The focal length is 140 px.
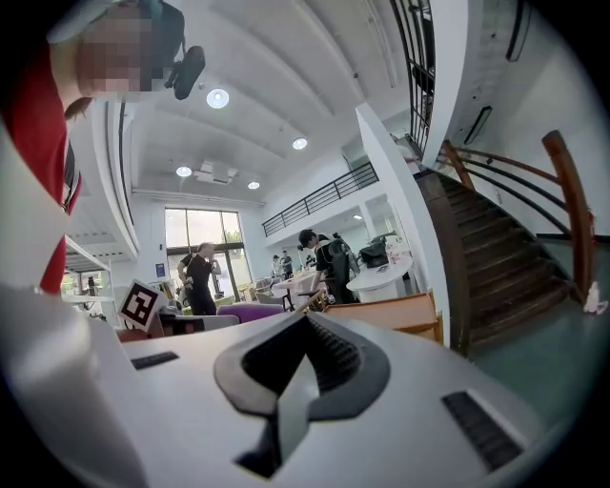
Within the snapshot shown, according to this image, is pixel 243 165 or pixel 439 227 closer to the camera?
pixel 439 227

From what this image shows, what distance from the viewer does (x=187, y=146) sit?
2991 mm

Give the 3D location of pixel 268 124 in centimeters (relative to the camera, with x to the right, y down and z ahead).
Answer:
(-120.3, -348.6, 355.8)

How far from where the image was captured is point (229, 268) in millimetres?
4991

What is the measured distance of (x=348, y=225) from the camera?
5.449m

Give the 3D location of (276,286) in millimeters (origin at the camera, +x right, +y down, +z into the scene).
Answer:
(-518, 766, 2281)

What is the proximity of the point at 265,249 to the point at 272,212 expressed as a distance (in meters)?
1.674

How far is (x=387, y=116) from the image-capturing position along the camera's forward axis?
3270mm

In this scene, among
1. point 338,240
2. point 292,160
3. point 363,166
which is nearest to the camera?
point 338,240

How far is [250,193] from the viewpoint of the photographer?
5.877 meters

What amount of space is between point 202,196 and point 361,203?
540.1 centimetres

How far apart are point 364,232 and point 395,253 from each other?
4494mm

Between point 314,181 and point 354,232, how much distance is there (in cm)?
244.0

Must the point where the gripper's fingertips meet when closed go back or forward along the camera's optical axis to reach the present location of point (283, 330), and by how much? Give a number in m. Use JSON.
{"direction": "back", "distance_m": 0.027}

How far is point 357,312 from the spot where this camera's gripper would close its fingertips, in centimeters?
71.2

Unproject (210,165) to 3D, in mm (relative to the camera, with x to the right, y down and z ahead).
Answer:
(-3065, -2338, 3683)

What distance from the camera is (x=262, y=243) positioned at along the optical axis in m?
6.165

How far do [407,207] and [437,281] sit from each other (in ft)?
1.500

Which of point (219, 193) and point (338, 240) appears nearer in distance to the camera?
point (338, 240)

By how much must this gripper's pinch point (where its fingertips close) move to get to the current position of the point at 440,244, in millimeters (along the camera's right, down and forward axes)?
(696, -30, 484)

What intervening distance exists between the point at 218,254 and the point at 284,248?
2.874m

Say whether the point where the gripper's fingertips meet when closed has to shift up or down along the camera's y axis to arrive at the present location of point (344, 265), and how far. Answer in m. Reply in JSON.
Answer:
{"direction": "down", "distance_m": 0.186}

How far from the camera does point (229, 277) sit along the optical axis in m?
4.910

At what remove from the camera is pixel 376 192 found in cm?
389.6

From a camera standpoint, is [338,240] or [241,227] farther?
[241,227]

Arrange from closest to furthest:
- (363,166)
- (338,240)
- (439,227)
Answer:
(439,227) → (338,240) → (363,166)

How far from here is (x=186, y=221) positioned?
4121 mm
